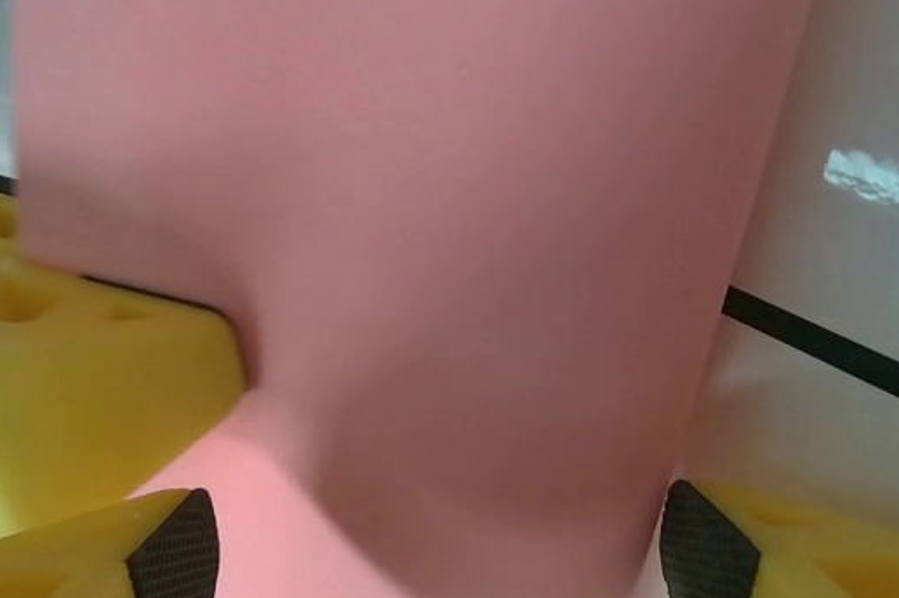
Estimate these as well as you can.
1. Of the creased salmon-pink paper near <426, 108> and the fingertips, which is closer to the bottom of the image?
the fingertips
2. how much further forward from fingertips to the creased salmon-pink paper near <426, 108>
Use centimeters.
1.5 centimeters
